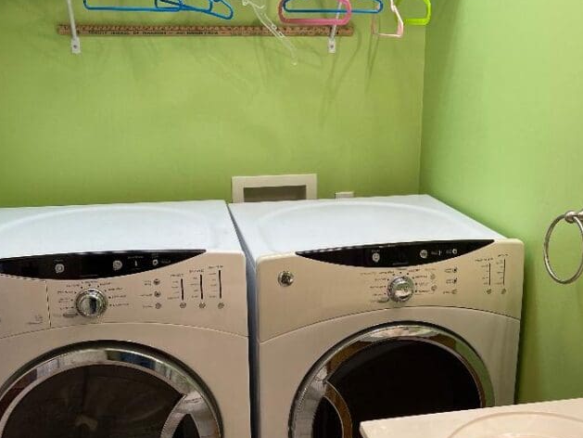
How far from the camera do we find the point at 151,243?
1.68 meters

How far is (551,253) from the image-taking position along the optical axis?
5.43 feet

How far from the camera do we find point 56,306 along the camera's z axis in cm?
156

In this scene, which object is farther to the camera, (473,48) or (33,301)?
(473,48)

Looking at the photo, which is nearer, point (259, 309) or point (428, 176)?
point (259, 309)

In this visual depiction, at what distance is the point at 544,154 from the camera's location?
167cm

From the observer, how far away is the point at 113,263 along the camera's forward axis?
5.19 ft

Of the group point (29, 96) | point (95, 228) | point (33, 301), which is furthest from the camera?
point (29, 96)

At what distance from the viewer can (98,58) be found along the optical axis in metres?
2.18

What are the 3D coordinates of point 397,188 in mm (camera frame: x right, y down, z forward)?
(364, -103, 2457)

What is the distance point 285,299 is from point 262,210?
518 millimetres

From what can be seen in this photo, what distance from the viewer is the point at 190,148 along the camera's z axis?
2285 mm

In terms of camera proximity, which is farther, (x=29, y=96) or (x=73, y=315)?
(x=29, y=96)

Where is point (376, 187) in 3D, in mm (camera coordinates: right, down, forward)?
(292, -105, 2441)

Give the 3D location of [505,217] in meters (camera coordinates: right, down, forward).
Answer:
(0.56, 0.00, 1.87)

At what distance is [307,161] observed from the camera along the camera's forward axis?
2.36m

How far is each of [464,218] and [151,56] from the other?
1.05m

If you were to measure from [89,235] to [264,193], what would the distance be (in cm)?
74

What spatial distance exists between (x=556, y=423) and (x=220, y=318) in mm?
755

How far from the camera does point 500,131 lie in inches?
73.7

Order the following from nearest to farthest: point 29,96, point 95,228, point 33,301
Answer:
1. point 33,301
2. point 95,228
3. point 29,96

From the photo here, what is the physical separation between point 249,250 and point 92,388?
1.58 feet

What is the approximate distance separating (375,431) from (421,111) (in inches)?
54.7
